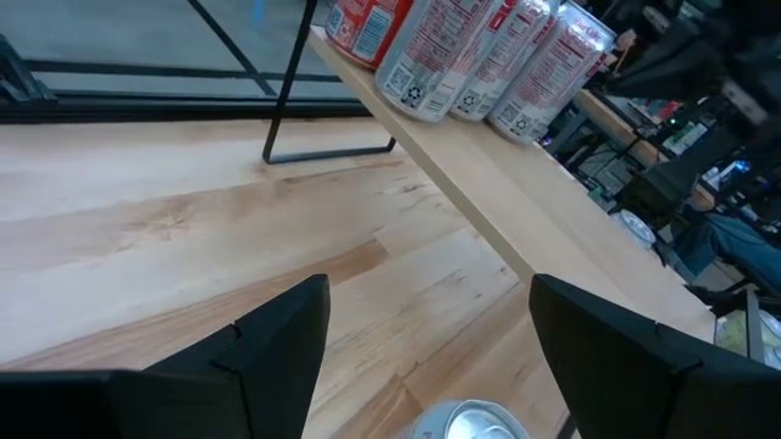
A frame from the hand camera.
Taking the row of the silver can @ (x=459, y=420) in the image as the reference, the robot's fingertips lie above it.
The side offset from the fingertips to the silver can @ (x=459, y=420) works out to 2cm to the right.
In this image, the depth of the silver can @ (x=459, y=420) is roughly 18cm.
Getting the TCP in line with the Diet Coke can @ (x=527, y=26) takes 8cm to the right and 9cm up.
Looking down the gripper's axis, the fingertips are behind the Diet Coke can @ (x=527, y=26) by 21cm.
